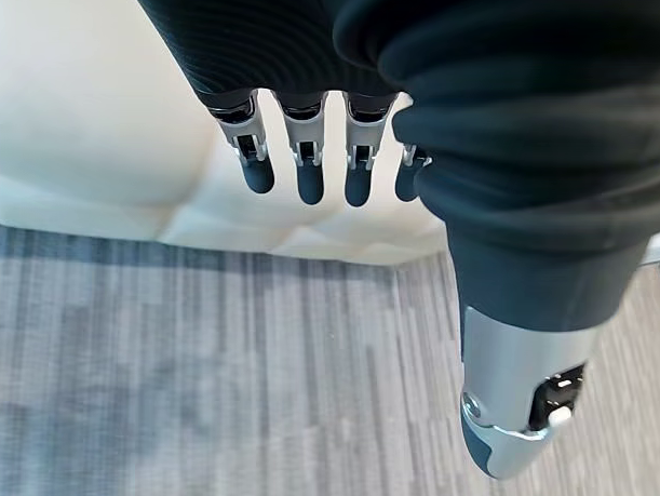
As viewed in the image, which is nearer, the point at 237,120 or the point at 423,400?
the point at 237,120

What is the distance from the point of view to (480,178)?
5.2 cm

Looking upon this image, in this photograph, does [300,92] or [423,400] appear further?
[423,400]

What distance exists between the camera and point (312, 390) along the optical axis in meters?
0.721

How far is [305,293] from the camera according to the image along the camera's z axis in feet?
2.555

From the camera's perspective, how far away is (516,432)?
67 millimetres

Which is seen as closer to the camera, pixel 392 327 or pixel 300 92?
pixel 300 92

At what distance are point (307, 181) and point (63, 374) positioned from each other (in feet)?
1.672

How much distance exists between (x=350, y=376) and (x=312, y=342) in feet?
0.446

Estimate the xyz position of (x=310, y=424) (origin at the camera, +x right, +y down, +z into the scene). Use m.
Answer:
(-0.041, 0.371, 0.695)

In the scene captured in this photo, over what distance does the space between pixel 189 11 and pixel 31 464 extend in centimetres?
60.9

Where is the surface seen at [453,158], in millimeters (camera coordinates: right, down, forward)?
(20, -14, 55)

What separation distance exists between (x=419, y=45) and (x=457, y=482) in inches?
45.64

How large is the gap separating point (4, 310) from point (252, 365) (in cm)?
37.7

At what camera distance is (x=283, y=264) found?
2.504ft

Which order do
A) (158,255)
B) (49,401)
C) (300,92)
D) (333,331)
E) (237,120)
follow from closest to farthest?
(300,92) → (237,120) → (49,401) → (158,255) → (333,331)

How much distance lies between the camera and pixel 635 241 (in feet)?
0.156

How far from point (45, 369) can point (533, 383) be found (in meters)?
0.606

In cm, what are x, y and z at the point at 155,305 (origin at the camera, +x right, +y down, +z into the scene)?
(-29.7, 9.8, 57.3)

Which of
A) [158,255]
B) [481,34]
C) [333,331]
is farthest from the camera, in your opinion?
[333,331]

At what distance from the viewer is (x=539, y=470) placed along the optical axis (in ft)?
3.867

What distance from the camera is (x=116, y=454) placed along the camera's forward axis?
483 mm

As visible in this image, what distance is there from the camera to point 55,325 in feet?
1.586
